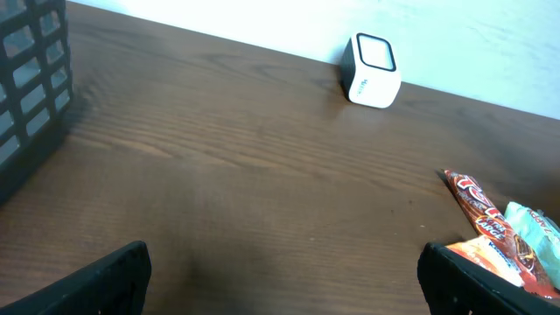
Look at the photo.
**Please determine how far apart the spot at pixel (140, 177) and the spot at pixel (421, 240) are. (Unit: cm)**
30.4 centimetres

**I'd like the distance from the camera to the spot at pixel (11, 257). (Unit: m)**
0.197 metres

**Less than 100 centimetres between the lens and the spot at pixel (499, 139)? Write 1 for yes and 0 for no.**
1

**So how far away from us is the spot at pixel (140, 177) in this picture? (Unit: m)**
0.275 metres

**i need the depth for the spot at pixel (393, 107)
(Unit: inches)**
21.3 inches

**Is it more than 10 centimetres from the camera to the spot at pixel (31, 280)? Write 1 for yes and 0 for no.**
1

